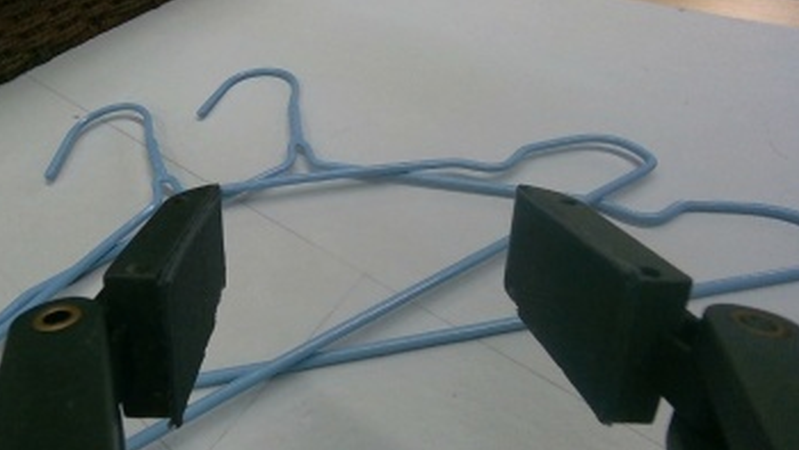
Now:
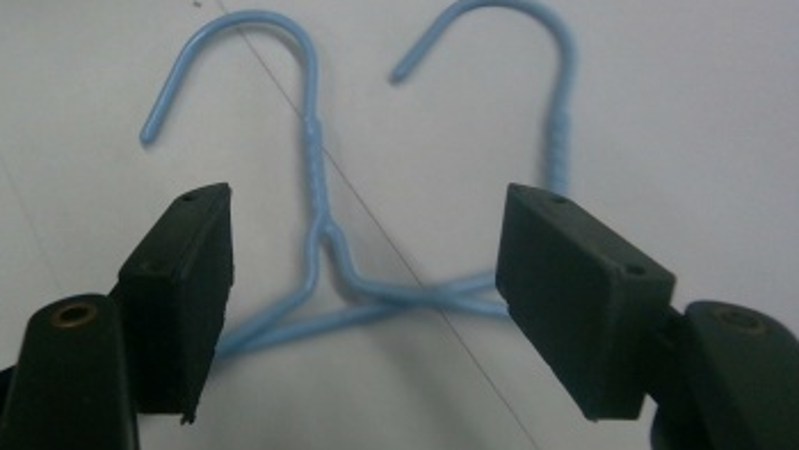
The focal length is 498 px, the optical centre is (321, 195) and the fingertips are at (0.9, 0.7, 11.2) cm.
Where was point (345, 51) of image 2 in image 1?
[169, 112]
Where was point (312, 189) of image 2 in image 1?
[155, 167]
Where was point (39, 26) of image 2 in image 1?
out of view
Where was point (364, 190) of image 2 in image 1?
[188, 164]
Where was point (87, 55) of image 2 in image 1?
[5, 154]
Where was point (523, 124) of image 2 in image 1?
[278, 117]
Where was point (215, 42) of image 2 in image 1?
[90, 128]
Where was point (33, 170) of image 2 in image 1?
out of view
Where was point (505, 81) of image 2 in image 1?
[264, 103]
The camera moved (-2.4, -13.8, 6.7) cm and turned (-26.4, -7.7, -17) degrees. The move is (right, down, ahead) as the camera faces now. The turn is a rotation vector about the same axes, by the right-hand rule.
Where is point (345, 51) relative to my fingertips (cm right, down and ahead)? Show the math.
Same point in image 1: (169, 112)
Lens distortion: small
Without the rotation = (169, 112) rotated by (26.4, 7.7, 17) degrees = (289, -198)
Shift in y = -198 - 51 = -249 px
Pixels from centre = -198 - 195 = -393 px
Depth = (focal length * move down - pixels from centre * move ahead) / shift = (498 * (-13.8) - (-393) * 6.7) / (-249) = (-6872.4 - (-2633.1)) / (-249) = -4239.3 / (-249) = 17.0 cm
Right of the camera = (x - centre x) * depth / focal length = (345 - 321) * 17.0 / 498 = 0.8 cm
Down from the camera = (y - centre y) * depth / focal length = (51 - 195) * 17.0 / 498 = -4.9 cm
From the fingertips = (right, down, depth) - fingertips = (0.8, -4.9, 17.0) - (0.9, 0.7, 11.2) = (-0.1, -5.6, 5.8) cm
If I closed now, would that point be between the fingertips? no
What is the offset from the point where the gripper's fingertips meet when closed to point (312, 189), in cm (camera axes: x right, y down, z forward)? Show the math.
Same point in image 1: (155, 167)
Lens distortion: small
Without the rotation = (155, 167) rotated by (26.4, 7.7, 17) degrees = (260, -126)
Shift in y = -126 - 189 = -315 px
Pixels from centre = -126 - 195 = -321 px
Depth = (focal length * move down - pixels from centre * move ahead) / shift = (498 * (-13.8) - (-321) * 6.7) / (-315) = (-6872.4 - (-2150.7)) / (-315) = -4721.7 / (-315) = 15.0 cm
Right of the camera = (x - centre x) * depth / focal length = (312 - 321) * 15.0 / 498 = -0.3 cm
Down from the camera = (y - centre y) * depth / focal length = (189 - 195) * 15.0 / 498 = -0.2 cm
From the fingertips = (right, down, depth) - fingertips = (-0.3, -0.2, 15.0) - (0.9, 0.7, 11.2) = (-1.2, -0.9, 3.8) cm
If I closed now, would that point be between the fingertips? no
